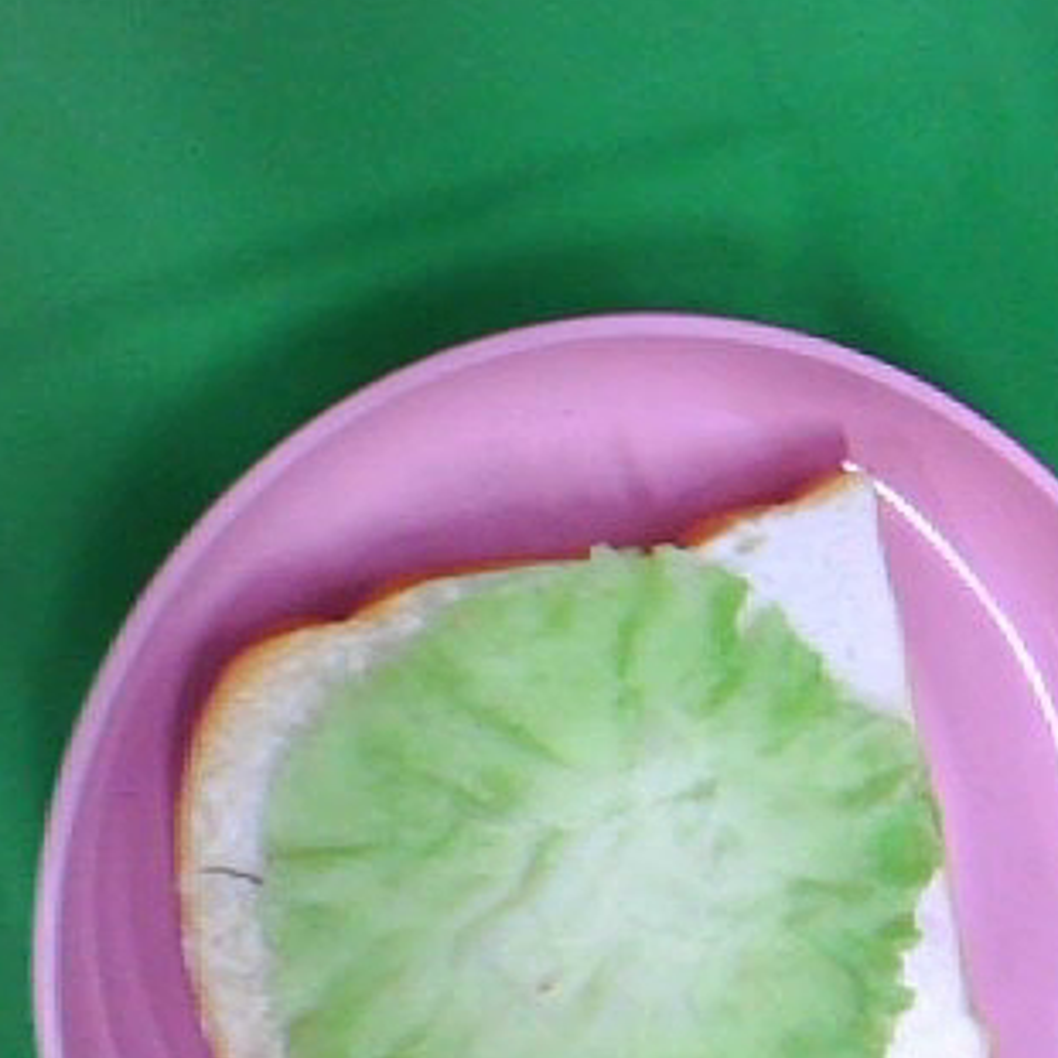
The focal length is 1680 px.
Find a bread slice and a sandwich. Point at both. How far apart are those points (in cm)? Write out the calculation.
Bread slice: at (810, 554), depth: about 30.1 cm
Sandwich: at (568, 878), depth: about 28.4 cm
Offset in the image plane: about 6.9 cm
Depth offset = 30.1 - 28.4 = 1.7 cm
Total distance = sqrt(offset in the image plane^2 + depth offset^2) = sqrt(6.9^2 + 1.7^2) = 7.1 cm
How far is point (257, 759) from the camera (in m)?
0.276
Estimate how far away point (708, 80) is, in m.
0.326
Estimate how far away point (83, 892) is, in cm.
26.7
